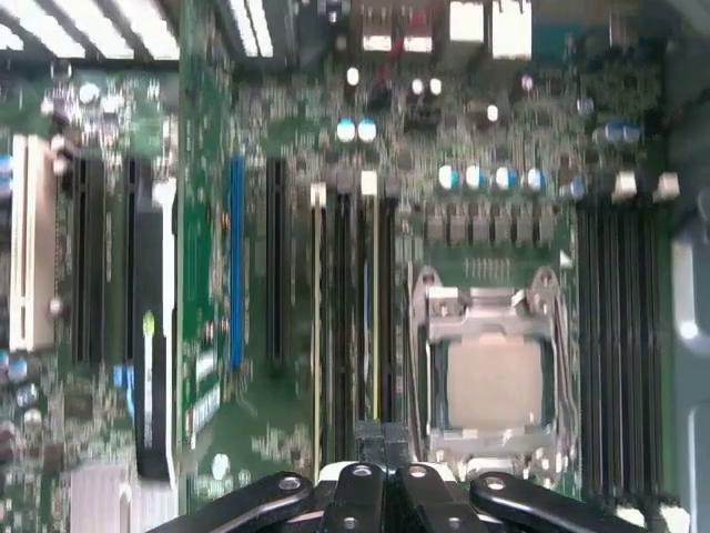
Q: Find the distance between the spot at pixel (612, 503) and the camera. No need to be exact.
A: ~20 cm
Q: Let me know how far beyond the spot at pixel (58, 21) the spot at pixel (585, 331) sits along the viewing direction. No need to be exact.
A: ~4 cm
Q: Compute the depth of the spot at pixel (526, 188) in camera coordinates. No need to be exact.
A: ~20 cm
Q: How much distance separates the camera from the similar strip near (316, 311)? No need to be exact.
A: ~19 cm
